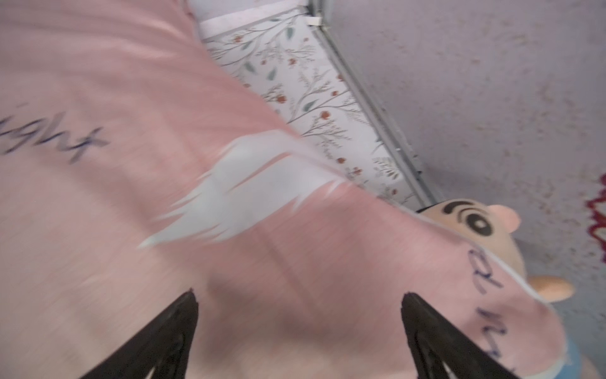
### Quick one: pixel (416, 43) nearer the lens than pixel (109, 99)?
no

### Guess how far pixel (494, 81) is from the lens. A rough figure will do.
217 mm

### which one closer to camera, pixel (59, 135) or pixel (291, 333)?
pixel (291, 333)

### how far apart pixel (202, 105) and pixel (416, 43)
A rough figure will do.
285 mm

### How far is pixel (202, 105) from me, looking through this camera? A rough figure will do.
154 mm

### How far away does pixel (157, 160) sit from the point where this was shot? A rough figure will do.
137 mm

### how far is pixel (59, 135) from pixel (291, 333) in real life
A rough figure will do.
187 mm

